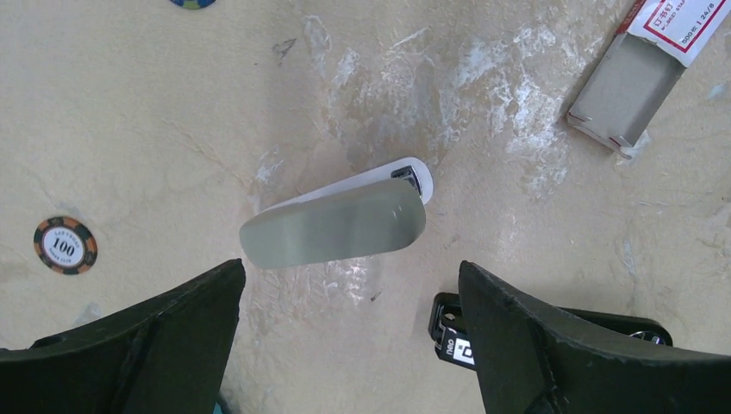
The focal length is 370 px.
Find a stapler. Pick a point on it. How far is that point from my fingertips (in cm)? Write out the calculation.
Where the fingertips would meet: pixel (351, 271), depth ≈ 14.8 cm
Stapler: pixel (336, 226), depth ≈ 15.9 cm
Ahead = object depth - fingertip depth = 15.9 - 14.8 = 1.1 cm
Right of the fingertips ≈ -0.7 cm
Down from the fingertips ≈ -1.7 cm
Distance = sqrt(ahead^2 + right^2 + down^2) = sqrt(1.1^2 + (-0.7)^2 + (-1.7)^2) = 2.1 cm
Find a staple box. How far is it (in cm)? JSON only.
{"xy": [641, 73], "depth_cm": 19.3}
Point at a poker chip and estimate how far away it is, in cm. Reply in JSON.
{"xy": [65, 246], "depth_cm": 24.0}
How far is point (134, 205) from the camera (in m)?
0.232
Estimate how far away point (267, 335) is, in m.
0.251
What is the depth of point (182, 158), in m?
0.223
